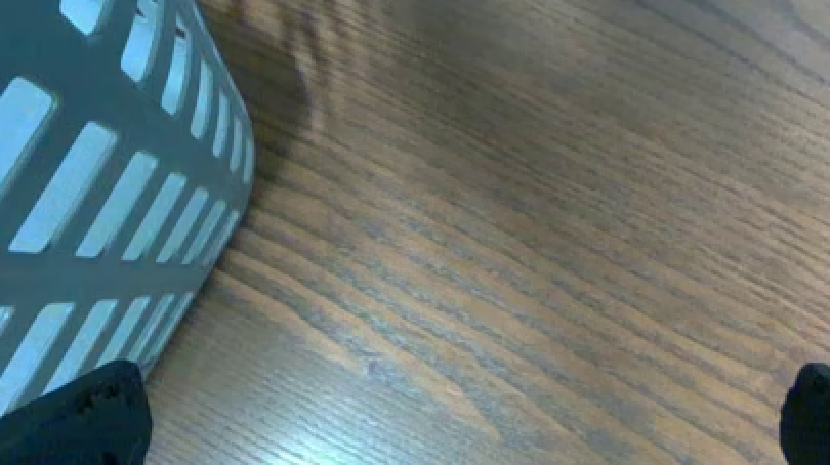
Prompt: Where do I need to move, side to side and up and down, to be pointing at the grey basket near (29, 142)?
Response: Translate 6 centimeters to the left and 3 centimeters up.

Prompt: How far ahead of your fingertips is the grey basket, counting only the way the gripper faces?
Response: I'd say 2 centimeters.

